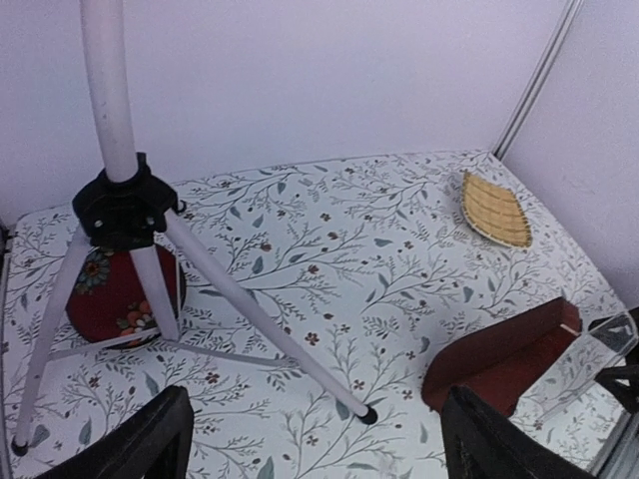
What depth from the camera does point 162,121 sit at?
17.43 inches

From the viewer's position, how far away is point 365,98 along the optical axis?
57.6 centimetres

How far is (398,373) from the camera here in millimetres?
387

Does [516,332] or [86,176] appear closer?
[516,332]

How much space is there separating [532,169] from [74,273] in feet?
3.315

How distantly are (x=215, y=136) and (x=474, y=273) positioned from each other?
48.0 centimetres

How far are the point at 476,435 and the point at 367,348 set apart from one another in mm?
348

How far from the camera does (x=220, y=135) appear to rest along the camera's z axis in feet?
1.663

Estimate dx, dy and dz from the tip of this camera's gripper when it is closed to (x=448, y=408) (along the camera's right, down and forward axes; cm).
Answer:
(4.0, 0.1, -0.5)

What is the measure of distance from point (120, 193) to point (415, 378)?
37.8 centimetres

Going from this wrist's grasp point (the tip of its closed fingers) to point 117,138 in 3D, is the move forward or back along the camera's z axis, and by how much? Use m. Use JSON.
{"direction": "forward", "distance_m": 0.051}

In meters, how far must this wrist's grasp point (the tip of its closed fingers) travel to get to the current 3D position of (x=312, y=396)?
0.286

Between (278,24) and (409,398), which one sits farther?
(278,24)

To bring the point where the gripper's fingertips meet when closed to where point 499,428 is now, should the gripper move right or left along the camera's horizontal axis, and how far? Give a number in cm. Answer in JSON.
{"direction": "right", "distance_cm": 4.4}

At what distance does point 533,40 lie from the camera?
61.2 cm

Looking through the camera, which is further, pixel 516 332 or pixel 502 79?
pixel 502 79

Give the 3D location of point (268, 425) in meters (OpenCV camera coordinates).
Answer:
(-0.051, 0.200, 0.319)

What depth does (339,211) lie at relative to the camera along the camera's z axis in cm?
56.1

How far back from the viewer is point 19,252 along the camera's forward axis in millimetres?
372

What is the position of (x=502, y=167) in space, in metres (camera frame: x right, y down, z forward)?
(0.510, -0.186, 0.824)

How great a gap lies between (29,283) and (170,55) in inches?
14.33

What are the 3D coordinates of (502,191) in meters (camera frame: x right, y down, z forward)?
(0.419, -0.099, 0.684)

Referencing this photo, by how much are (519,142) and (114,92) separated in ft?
3.249

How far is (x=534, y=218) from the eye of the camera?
2.265 ft

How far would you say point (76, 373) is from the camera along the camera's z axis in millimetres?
298

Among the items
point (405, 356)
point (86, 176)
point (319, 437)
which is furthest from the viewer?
point (86, 176)

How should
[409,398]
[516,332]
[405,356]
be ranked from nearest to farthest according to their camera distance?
[516,332], [409,398], [405,356]
